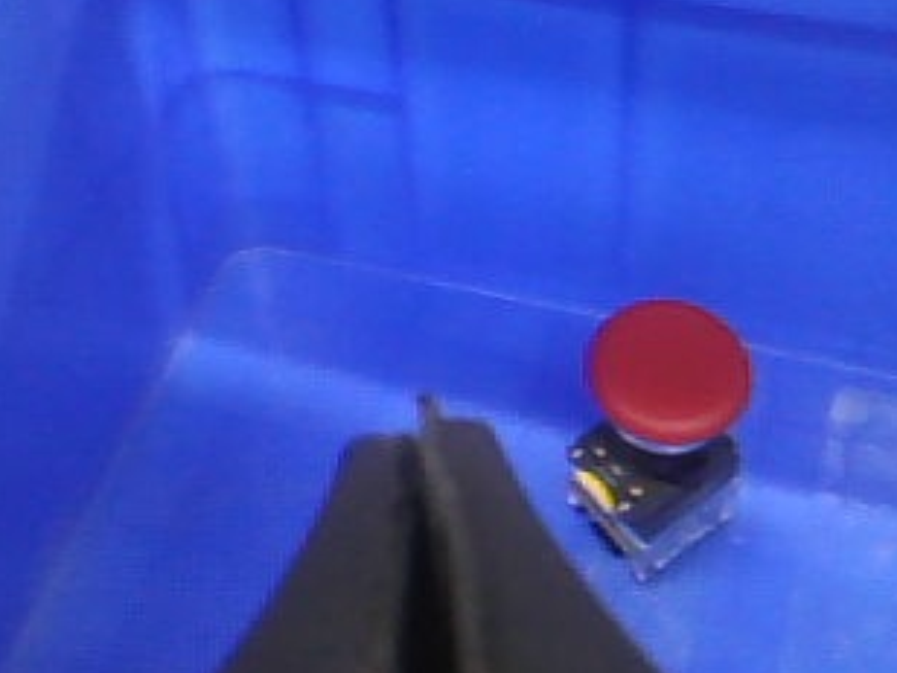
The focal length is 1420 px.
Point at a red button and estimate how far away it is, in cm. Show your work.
Pixel: (671, 374)
Edge pixels: (589, 374), (749, 374)
Size in pixels = 749 - 589 = 160 px
True size ≈ 3.5 cm
Distance from the camera = focal length × true size / size in pixels = 1420 × 3.5 / 160 = 31.1 cm
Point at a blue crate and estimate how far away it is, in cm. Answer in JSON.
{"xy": [289, 126], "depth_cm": 39.8}
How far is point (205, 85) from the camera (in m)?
0.393
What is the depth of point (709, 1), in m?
0.322
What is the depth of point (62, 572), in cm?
36.9
